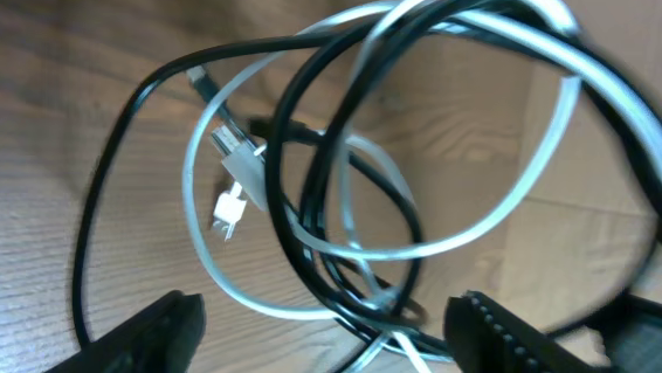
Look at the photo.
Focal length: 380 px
What distance separates the surface at column 587, row 15 from the camera? -> about 25.9 inches
Straight-line distance, the surface at column 457, row 165 to the surface at column 45, row 119? -> about 17.7 inches
From the camera, how far is the surface at column 402, row 110? -> about 14.8 inches
